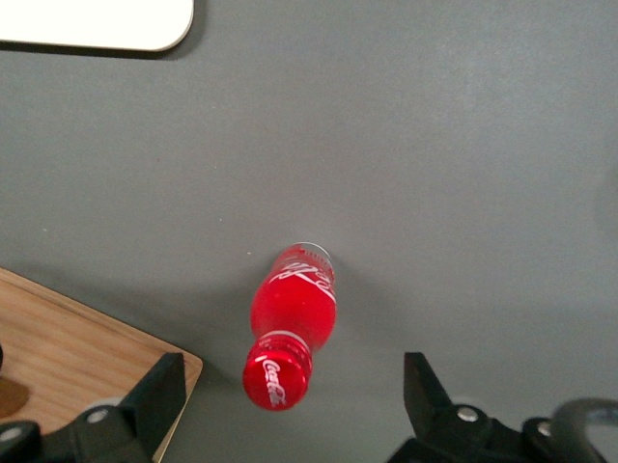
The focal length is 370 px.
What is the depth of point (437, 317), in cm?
34.0
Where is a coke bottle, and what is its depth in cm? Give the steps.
Location: (293, 308)
Edge pixels: (251, 310), (325, 341)
Apparent size = √((325 − 251)² + (341 − 310)²) = 80 px
Actual size ≈ 4.8 cm
Distance from the camera = focal length × actual size ÷ apparent size = 370 × 4.8 ÷ 80 = 22.2 cm
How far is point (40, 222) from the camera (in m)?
0.33
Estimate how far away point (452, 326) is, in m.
0.34
